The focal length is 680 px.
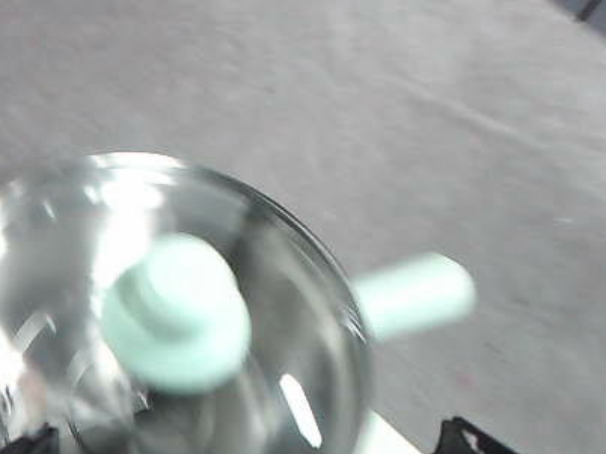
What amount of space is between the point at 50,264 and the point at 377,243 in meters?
0.287

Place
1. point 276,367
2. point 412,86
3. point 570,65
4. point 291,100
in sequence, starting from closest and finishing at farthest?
1. point 276,367
2. point 291,100
3. point 412,86
4. point 570,65

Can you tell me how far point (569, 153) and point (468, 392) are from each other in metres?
0.280

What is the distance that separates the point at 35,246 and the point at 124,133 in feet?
0.786

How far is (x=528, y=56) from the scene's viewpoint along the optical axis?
697 mm

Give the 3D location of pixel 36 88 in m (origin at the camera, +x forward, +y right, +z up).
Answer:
(0.469, -0.183, 0.096)

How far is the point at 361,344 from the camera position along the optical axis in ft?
0.859

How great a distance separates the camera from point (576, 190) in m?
0.601

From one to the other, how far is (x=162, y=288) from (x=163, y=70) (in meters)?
0.349

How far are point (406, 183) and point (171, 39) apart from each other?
21.5 centimetres

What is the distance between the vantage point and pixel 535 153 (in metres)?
0.612

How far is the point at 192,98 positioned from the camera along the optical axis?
515mm

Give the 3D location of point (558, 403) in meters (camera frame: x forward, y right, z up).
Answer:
(0.462, 0.169, -0.117)

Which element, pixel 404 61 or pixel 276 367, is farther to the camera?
pixel 404 61

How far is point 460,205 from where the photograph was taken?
545 mm

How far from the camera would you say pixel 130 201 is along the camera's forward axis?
273mm

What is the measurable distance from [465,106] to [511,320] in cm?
21.2

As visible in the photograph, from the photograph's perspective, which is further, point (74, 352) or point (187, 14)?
point (187, 14)

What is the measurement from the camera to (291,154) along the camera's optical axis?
51.6 cm

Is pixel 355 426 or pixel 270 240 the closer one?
pixel 355 426

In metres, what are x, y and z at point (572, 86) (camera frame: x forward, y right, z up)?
(0.690, 0.255, 0.132)

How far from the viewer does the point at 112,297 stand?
223 mm

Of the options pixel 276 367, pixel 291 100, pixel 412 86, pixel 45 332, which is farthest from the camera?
pixel 412 86
